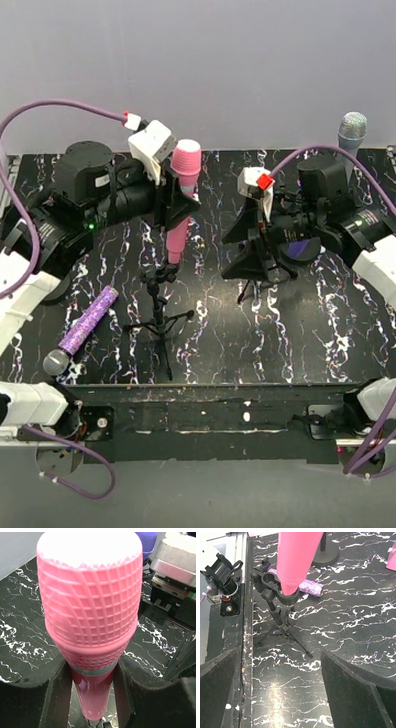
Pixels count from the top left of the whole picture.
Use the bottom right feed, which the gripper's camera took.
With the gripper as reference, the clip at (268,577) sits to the left.
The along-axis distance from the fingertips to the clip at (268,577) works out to 0.12 meters.
